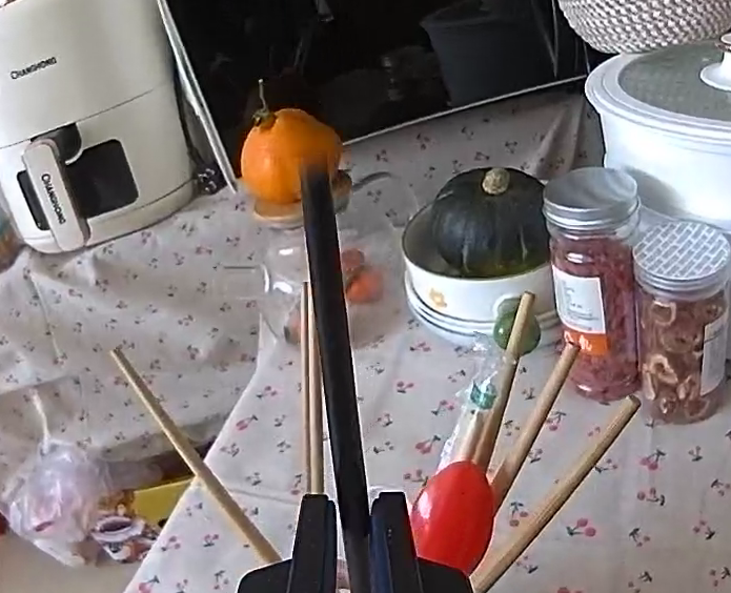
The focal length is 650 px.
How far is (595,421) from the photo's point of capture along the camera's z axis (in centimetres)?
40.6

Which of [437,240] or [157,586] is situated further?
[437,240]

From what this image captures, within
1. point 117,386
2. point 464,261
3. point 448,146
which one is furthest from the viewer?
point 117,386

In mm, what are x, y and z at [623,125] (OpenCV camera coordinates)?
(159, -108, 372)

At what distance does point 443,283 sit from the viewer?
0.46 meters

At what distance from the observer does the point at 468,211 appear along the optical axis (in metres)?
0.48

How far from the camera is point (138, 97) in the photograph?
63.4cm

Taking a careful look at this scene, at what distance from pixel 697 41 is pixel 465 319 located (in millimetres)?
283

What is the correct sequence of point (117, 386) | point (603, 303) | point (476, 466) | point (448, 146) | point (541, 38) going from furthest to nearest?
point (117, 386) > point (448, 146) > point (541, 38) > point (603, 303) > point (476, 466)

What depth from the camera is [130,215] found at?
0.67 meters

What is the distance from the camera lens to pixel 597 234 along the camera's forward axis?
356mm

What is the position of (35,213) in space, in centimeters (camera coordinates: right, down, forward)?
(-36.5, -9.7, 65.1)

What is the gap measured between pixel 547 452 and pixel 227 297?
1.393 ft

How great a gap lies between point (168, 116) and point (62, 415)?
37.5 centimetres

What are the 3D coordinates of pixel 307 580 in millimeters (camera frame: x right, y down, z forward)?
(-9, 43, 91)

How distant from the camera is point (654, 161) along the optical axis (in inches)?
14.10

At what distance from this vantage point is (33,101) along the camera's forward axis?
1.919ft

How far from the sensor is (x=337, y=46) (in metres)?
0.57

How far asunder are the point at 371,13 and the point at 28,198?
0.41 meters

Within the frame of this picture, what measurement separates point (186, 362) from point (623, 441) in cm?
50.1

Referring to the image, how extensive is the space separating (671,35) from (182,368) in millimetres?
603

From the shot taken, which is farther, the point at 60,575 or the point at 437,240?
the point at 60,575

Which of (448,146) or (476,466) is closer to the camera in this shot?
(476,466)
